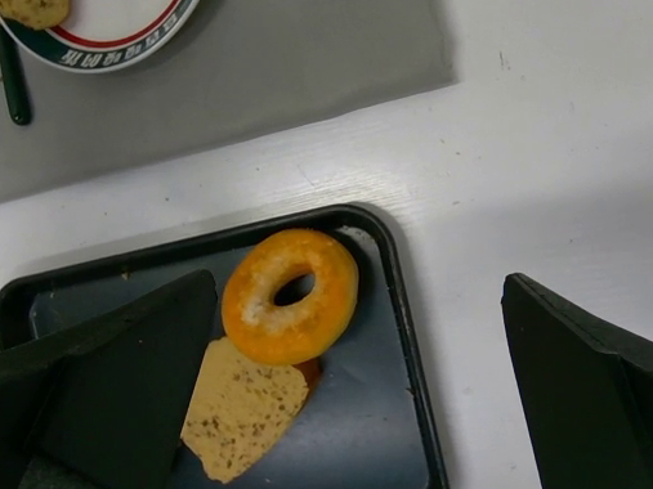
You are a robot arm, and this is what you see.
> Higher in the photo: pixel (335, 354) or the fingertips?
the fingertips
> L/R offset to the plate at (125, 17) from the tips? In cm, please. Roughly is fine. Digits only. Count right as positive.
-18
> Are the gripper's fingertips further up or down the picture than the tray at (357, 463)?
up
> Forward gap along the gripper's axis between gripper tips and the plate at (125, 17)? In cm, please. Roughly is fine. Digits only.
28
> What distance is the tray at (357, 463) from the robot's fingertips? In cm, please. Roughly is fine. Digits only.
28
